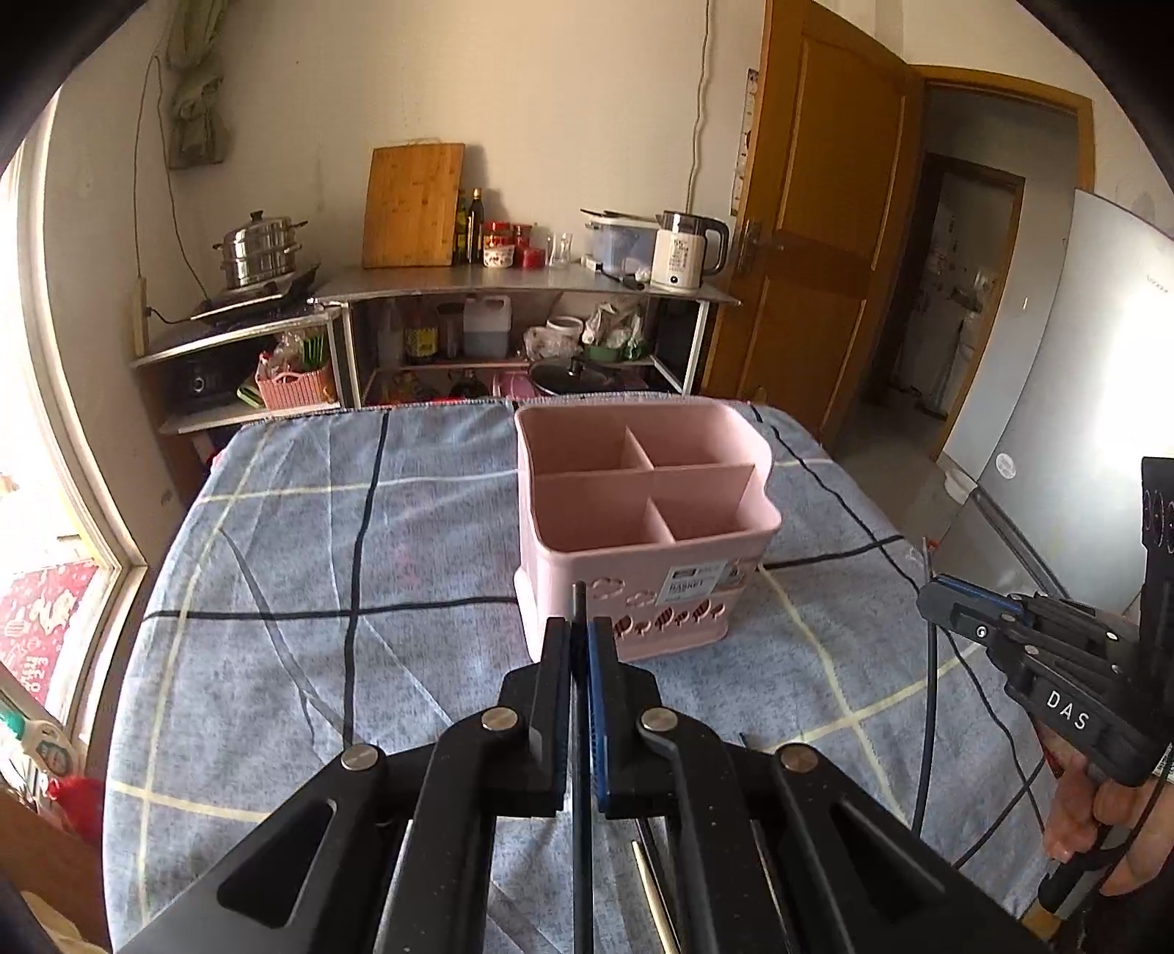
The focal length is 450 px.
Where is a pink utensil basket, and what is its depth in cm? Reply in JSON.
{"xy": [637, 501], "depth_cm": 26.4}
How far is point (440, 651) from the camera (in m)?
0.280
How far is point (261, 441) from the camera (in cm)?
43.9
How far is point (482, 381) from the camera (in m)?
1.542
